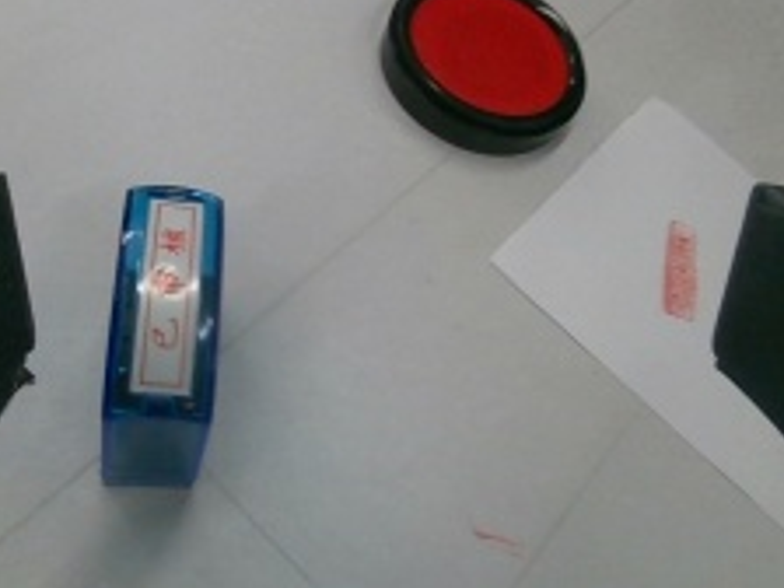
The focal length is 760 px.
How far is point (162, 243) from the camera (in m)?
0.139
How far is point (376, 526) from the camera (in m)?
0.183
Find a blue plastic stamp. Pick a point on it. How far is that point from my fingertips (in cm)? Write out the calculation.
Where the fingertips would meet: at (355, 250), depth ≈ 10.8 cm
Blue plastic stamp: at (169, 257), depth ≈ 13.8 cm
Ahead = object depth - fingertip depth = 13.8 - 10.8 = 3.0 cm
Right of the fingertips ≈ -3.2 cm
Down from the fingertips ≈ 0.0 cm
Distance = sqrt(ahead^2 + right^2 + down^2) = sqrt(3.0^2 + (-3.2)^2 + 0.0^2) = 4.4 cm
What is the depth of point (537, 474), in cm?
19.9
